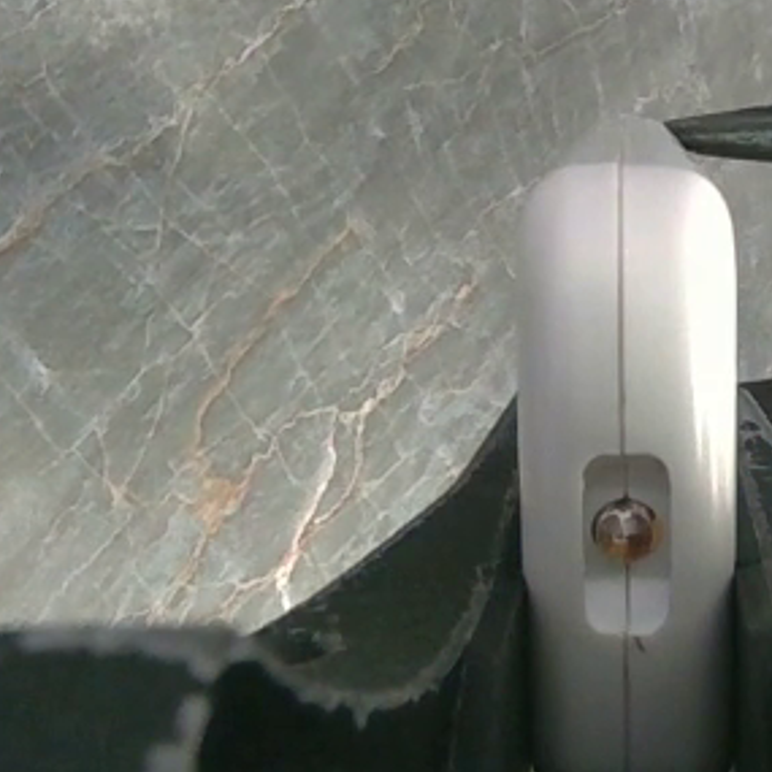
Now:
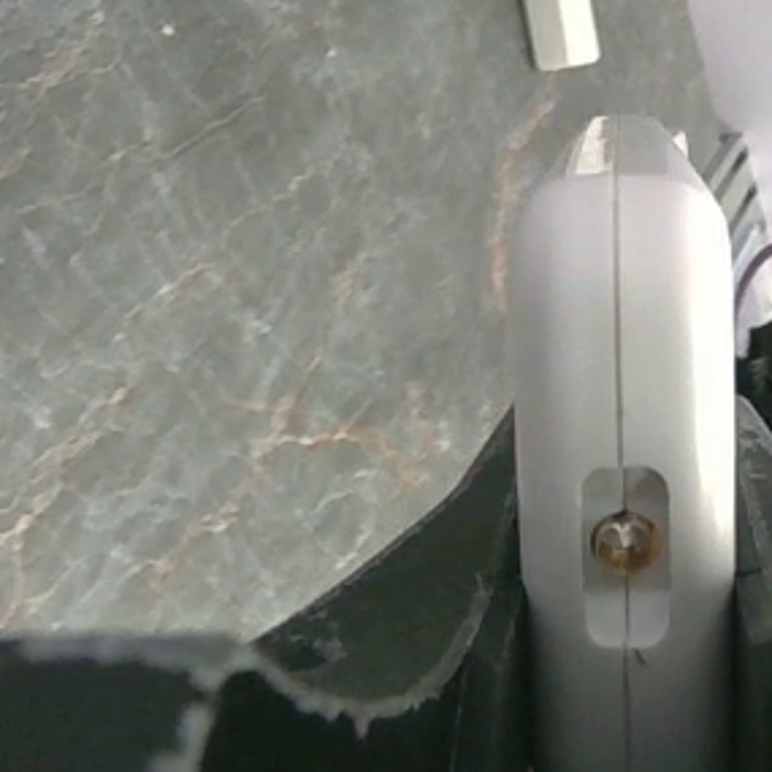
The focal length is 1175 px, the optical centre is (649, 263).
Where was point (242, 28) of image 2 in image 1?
out of view
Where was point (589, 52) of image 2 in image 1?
out of view
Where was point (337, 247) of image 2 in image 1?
hidden
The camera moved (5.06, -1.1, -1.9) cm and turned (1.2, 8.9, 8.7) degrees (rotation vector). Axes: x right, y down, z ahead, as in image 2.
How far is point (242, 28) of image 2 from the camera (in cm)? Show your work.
Match in image 1: out of view, so can't triangulate
Estimated depth ≈ 37.4 cm
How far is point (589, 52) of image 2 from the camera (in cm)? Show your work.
Match in image 1: out of view, so can't triangulate
Estimated depth ≈ 57.6 cm
